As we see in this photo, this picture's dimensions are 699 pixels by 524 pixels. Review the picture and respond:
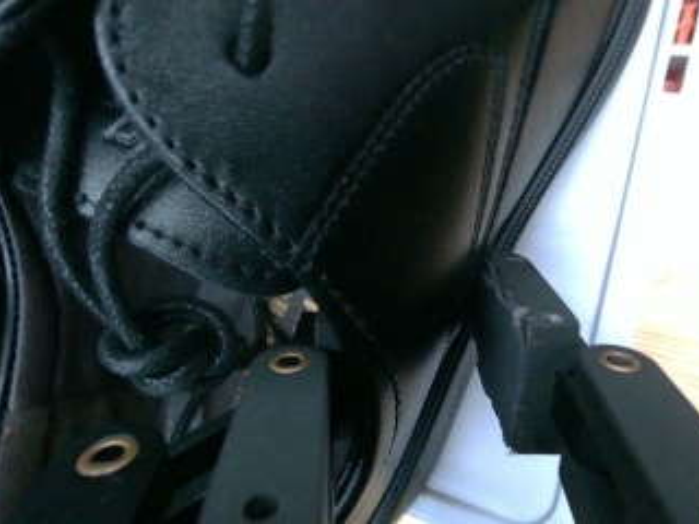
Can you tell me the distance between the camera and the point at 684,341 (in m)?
0.26

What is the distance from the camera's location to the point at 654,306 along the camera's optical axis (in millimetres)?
267

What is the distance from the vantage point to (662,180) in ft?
0.85

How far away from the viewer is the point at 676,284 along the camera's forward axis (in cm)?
26.1

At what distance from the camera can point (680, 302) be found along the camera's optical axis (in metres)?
0.26

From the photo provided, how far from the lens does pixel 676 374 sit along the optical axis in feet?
0.86

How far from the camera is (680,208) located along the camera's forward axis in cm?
25.6

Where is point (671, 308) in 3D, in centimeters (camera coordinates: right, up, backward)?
(18.9, -2.8, -26.2)

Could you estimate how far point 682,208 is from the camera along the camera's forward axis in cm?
25.6

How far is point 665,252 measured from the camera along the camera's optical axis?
10.33 inches
